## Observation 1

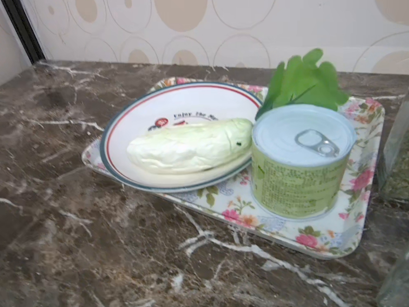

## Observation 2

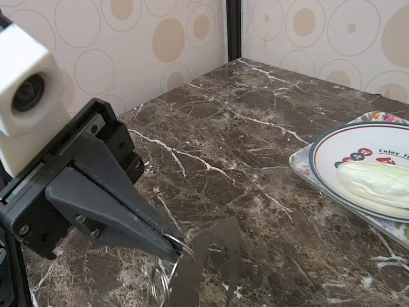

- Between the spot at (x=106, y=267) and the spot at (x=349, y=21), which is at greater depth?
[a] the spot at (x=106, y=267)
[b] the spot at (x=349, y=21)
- [b]
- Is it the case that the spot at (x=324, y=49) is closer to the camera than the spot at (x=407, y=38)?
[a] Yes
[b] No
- [b]
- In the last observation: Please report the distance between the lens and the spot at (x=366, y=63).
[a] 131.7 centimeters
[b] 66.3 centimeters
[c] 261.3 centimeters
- [b]
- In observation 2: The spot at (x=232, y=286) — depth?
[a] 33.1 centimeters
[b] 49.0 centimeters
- [a]
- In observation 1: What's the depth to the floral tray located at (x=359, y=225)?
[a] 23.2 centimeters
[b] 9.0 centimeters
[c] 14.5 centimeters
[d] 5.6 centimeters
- [a]
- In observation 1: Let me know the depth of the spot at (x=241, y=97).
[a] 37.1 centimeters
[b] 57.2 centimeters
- [a]
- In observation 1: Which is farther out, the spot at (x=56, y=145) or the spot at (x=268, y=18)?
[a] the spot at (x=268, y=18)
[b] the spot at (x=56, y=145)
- [a]
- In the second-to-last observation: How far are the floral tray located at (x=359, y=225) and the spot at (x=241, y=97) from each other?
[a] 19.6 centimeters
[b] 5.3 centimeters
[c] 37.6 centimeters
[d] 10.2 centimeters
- [a]
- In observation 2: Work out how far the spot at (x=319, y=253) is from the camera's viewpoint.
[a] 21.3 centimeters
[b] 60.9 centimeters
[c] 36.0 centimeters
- [c]
